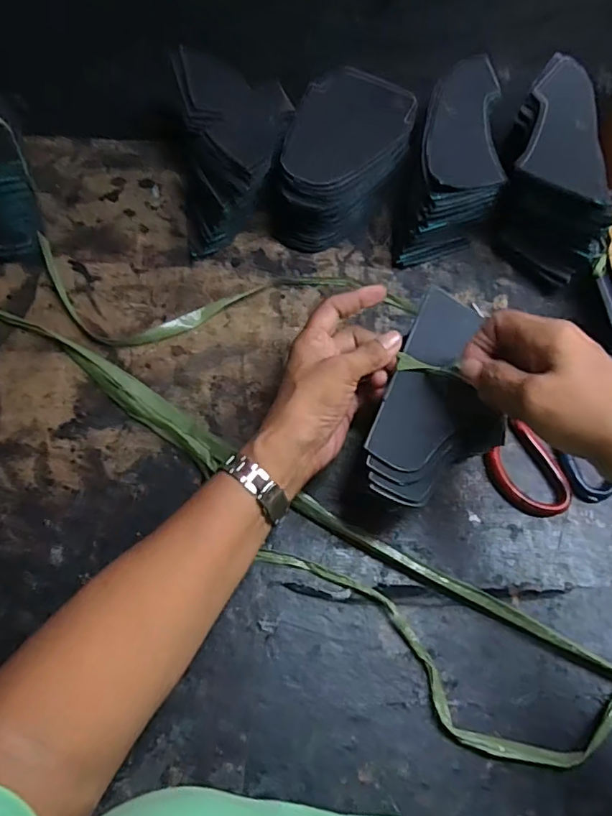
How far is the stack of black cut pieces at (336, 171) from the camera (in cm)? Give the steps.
Edges: (374, 75), (302, 253)
Real size ≈ 18.5 cm
Size in pixels = sqrt((374 - 302)^2 + (253 - 75)^2) = 192 px
Focal length ≈ 530 px
Depth = focal length * real size / size in pixels = 530 * 18.5 / 192 = 51.1 cm
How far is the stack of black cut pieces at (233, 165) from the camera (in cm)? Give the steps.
Edges: (182, 46), (202, 259)
Real size ≈ 20.5 cm
Size in pixels = sqrt((202 - 182)^2 + (259 - 46)^2) = 214 px
Depth = focal length * real size / size in pixels = 530 * 20.5 / 214 = 50.8 cm
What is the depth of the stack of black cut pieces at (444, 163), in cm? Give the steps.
Edges: (483, 55), (427, 261)
Real size ≈ 20.7 cm
Size in pixels = sqrt((483 - 427)^2 + (261 - 55)^2) = 213 px
Depth = focal length * real size / size in pixels = 530 * 20.7 / 213 = 51.5 cm
